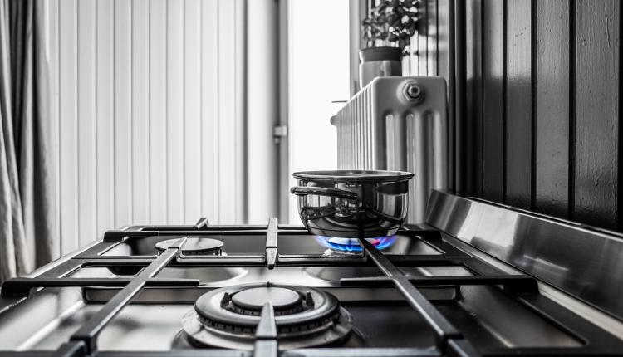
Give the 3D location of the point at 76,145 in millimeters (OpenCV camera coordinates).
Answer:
(-1145, -160, 2451)

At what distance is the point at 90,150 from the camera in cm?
246

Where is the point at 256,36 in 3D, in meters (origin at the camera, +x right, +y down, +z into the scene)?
(-0.28, -0.72, 2.56)

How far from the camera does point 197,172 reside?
2.55 meters

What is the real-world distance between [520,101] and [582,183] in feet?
0.68

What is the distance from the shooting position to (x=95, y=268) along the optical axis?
623mm

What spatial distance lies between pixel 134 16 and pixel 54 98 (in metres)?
0.55

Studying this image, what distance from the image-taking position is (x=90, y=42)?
7.96 ft

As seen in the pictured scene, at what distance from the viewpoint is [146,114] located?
249 centimetres

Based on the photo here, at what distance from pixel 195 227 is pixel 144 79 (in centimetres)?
182

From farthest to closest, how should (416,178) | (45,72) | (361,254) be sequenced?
1. (45,72)
2. (416,178)
3. (361,254)

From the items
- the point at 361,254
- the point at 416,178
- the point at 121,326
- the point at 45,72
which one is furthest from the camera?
the point at 45,72

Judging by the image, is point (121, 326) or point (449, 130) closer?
point (121, 326)

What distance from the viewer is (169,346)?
1.39 feet

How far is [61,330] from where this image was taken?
463 mm

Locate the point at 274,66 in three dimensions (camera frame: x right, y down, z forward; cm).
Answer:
(-19, -59, 262)

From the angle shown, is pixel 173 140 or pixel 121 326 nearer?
pixel 121 326

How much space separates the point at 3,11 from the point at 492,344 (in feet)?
8.46

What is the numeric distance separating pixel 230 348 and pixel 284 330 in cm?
4

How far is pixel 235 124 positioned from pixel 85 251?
1.95 m

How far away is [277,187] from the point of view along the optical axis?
266cm

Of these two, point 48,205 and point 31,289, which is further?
point 48,205

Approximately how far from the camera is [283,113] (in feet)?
8.50
